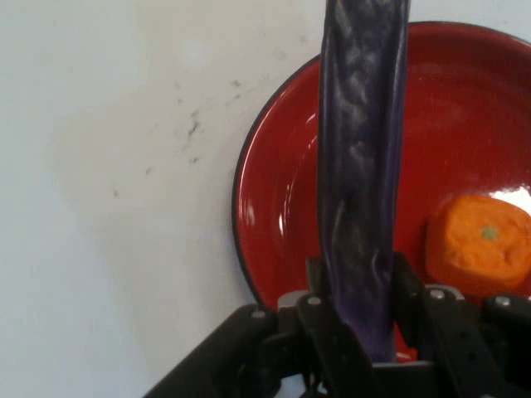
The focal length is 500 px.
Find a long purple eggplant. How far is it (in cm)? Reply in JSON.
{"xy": [363, 51], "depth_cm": 16.2}
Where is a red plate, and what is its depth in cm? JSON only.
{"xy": [467, 134], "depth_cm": 34.6}
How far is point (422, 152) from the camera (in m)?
0.348
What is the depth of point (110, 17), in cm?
41.7
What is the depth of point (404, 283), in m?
0.156
